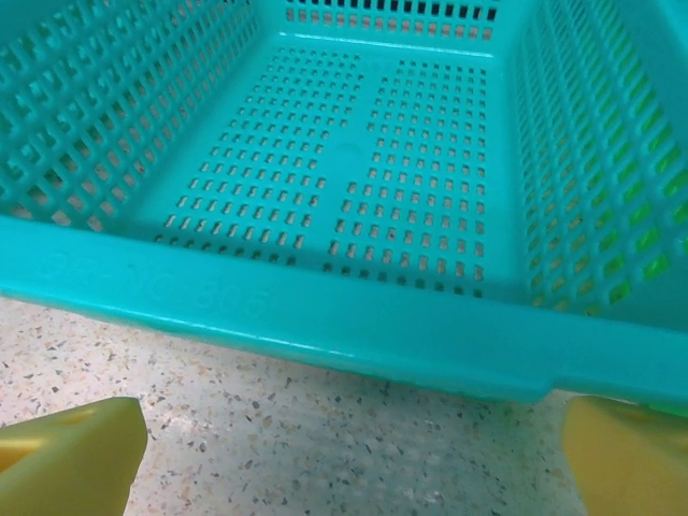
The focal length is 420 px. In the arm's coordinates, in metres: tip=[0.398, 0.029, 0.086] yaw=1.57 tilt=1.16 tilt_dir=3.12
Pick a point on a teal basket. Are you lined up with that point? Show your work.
Teal basket: at (431, 194)
Where the gripper would land if lowered vertically: (351, 418)
Error right in the picture ~ 0.050 m
Error up in the picture ~ 0.150 m
Picture right, in the arm's axes = (cos(yaw), sin(yaw)) = (cos(1.57), sin(1.57)) = (0.001, 1.000)
Picture up, in the arm's axes = (-sin(yaw), cos(yaw)) = (-1.000, 0.001)
Move = error right * picture right + error up * picture up = 0.050 * (0.001, 1.000) + 0.150 * (-1.000, 0.001) = (-0.150, 0.050) m
Goal = tip + move = (0.398, 0.029) + (-0.150, 0.050) = (0.248, 0.079) m
Length of the move = sqrt((-0.150)**2 + 0.050**2) = 0.158 m
Lined up (within 0.02 m)? 0.158 >= 0.02, so no
